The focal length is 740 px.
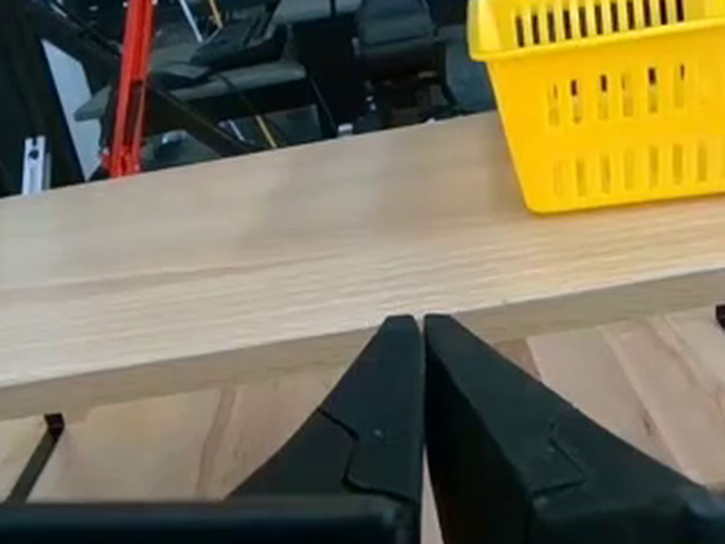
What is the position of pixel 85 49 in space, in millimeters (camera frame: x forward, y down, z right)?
(764, -235, -292)

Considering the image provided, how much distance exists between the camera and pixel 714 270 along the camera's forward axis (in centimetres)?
19.7

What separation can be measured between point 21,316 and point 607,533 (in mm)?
232

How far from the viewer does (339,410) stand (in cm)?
7.5

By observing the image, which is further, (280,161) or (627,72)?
(280,161)

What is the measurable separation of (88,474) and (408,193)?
24.7cm

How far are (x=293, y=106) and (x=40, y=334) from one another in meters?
1.066

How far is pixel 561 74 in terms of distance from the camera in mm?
224

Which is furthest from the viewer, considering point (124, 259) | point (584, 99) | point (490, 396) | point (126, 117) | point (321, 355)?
point (126, 117)

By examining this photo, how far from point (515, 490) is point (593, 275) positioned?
14.7cm

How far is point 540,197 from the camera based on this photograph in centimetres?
24.2

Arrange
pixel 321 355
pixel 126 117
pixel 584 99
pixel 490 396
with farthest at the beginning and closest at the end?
1. pixel 126 117
2. pixel 584 99
3. pixel 321 355
4. pixel 490 396

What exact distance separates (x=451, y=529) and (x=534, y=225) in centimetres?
16.2

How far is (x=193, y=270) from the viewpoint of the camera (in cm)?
25.2

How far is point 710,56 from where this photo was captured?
22.3 centimetres

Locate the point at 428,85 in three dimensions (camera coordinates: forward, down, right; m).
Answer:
(0.732, -0.186, 0.066)

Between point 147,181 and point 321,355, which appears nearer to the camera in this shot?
point 321,355

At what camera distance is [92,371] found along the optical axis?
0.660ft

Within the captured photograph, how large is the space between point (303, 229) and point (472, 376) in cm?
19.1

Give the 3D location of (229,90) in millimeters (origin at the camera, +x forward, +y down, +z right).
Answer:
(1229, -306, -223)

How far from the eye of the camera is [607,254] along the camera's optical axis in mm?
212

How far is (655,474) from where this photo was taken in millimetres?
64

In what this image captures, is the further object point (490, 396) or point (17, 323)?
point (17, 323)
